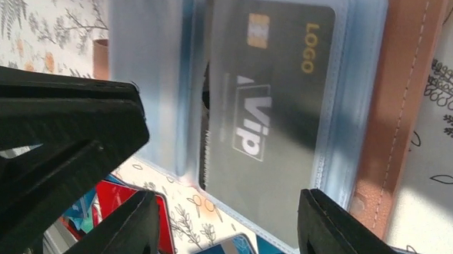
Shove the red card near x=114, y=193 toward the black VIP card near x=271, y=36: does it go left or right in this picture? Right
Shifting my gaze from the red card near x=114, y=193 to the black VIP card near x=271, y=36 in this shot, do my eyes move left or right? Right
By the rule that equal-sized things look smaller with distance, which of two equal-sized objects at these positions would seem smallest, the black VIP card near x=271, y=36 or the red card near x=114, y=193? The red card
